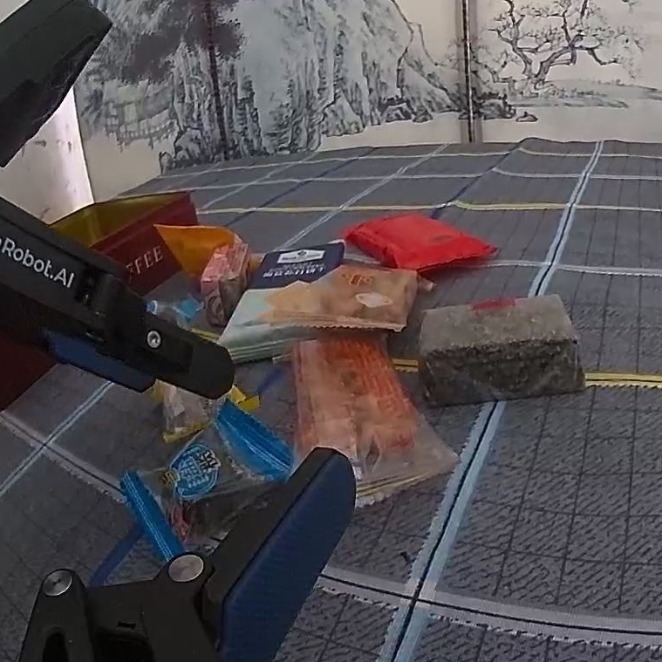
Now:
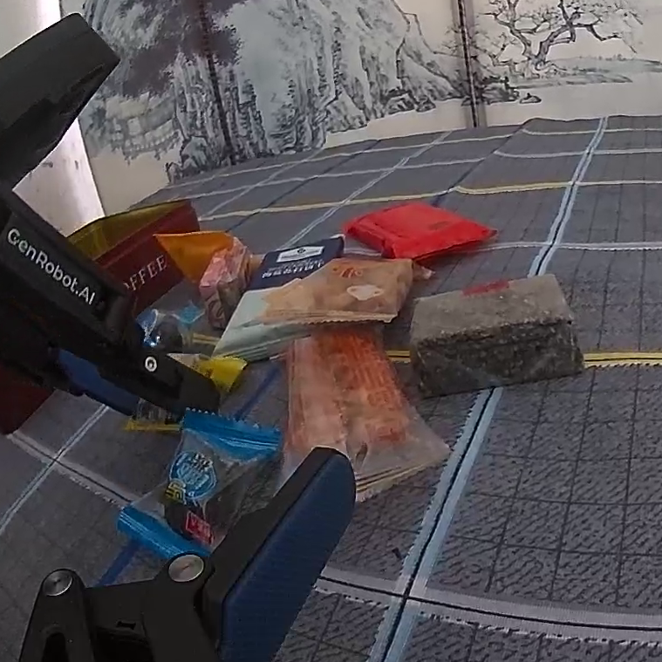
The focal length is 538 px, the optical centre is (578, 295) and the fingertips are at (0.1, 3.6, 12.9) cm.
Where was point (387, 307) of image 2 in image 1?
[396, 316]
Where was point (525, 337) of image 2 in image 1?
[531, 355]
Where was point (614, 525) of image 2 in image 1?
[617, 536]
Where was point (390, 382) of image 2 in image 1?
[398, 390]
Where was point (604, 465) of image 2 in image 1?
[606, 479]
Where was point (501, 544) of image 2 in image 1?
[508, 551]
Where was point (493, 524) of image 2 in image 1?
[500, 531]
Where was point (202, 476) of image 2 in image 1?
[204, 472]
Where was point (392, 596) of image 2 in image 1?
[401, 597]
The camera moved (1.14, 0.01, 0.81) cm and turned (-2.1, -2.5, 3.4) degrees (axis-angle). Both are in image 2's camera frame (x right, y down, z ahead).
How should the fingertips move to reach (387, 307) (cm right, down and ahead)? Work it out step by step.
Same point in image 1: (396, 316)
Lens distortion: small
Without the rotation = (396, 316) rotated by (2.1, 2.5, -3.4) degrees = (423, 306)
Disparity in x = 423 - 387 = 36 px
Pixels from centre = 423 - 578 = -155 px
Depth = (focal length × move right - pixels from centre × move ahead) / disparity = (538 × 1.14 - (-155) × 0.81) / 36 = (613.32 - (-125.55)) / 36 = 738.87 / 36 = 20.5 cm
Right of the camera ≈ -7.6 cm
Down from the camera ≈ 0.5 cm
Offset = (right, down, depth) - fingertips = (-7.6, 0.5, 20.5) - (0.1, 3.6, 12.9) = (-7.7, -3.1, 7.6) cm
If I closed now, would that point be between the fingertips? no
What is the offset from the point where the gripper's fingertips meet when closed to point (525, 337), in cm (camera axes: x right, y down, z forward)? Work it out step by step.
Same point in image 1: (531, 355)
Lens distortion: small
Without the rotation = (531, 355) rotated by (2.1, 2.5, -3.4) degrees = (558, 337)
Disparity in x = 558 - 525 = 33 px
Pixels from centre = 558 - 578 = -20 px
Depth = (focal length × move right - pixels from centre × move ahead) / disparity = (538 × 1.14 - (-20) × 0.81) / 33 = (613.32 - (-16.2)) / 33 = 629.52 / 33 = 19.1 cm
Right of the camera = (x - centre x) × depth / focal length = (525 - 578) × 19.1 / 538 = -1.9 cm
Down from the camera = (y - centre y) × depth / focal length = (337 - 295) × 19.1 / 538 = 1.5 cm
Offset = (right, down, depth) - fingertips = (-1.9, 1.5, 19.1) - (0.1, 3.6, 12.9) = (-2.0, -2.1, 6.2) cm
If I closed now, would that point be between the fingertips? no
